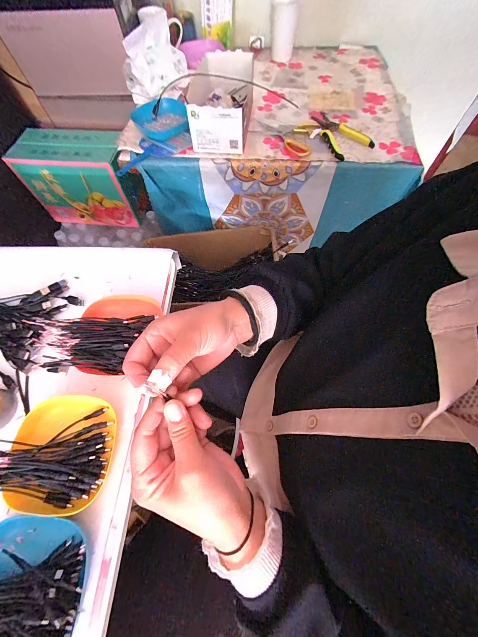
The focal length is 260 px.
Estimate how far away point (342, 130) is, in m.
0.617
